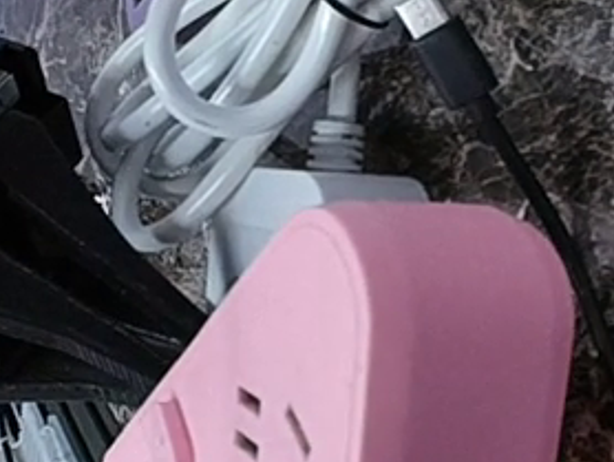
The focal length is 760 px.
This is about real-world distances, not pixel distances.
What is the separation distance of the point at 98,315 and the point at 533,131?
0.10 metres

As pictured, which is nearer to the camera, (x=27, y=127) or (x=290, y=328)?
(x=290, y=328)

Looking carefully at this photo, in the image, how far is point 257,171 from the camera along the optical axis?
17.2 cm

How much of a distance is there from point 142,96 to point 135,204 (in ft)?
0.10

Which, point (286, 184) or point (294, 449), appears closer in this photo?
point (294, 449)

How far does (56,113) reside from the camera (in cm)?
20.8

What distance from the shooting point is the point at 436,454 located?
77 millimetres

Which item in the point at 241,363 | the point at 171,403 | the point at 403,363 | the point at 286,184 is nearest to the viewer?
the point at 403,363

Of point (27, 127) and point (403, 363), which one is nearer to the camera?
point (403, 363)

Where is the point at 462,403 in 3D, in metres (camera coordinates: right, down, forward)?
(0.017, 0.018, 0.078)

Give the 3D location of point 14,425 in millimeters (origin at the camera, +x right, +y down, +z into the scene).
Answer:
(-214, 137, 510)

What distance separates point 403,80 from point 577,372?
82 mm

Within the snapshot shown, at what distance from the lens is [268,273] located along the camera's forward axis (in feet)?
0.31

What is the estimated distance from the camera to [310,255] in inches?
3.34

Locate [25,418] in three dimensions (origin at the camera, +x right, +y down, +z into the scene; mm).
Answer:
(-187, 120, 465)

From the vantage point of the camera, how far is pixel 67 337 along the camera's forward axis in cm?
16.1

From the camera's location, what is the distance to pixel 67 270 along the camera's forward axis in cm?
17.9

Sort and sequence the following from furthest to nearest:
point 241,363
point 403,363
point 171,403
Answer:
point 171,403
point 241,363
point 403,363

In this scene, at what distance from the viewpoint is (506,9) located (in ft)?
0.50

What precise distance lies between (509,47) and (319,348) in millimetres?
96

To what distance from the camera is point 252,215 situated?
0.17 metres

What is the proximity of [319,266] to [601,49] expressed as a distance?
0.08m

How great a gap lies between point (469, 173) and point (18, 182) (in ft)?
0.34
